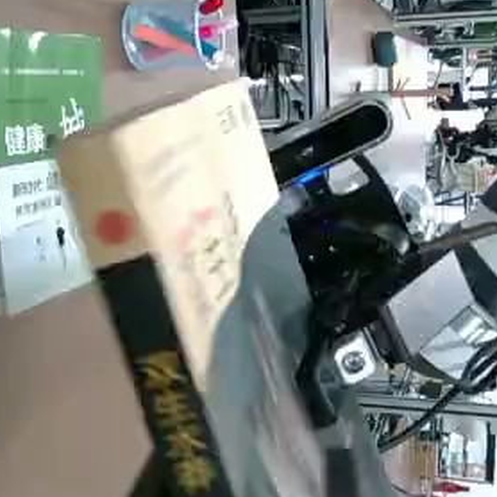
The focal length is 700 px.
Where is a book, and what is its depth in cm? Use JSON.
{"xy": [34, 79], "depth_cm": 60.6}
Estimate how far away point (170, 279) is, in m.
0.12
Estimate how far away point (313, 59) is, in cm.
177.1
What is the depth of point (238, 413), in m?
0.15
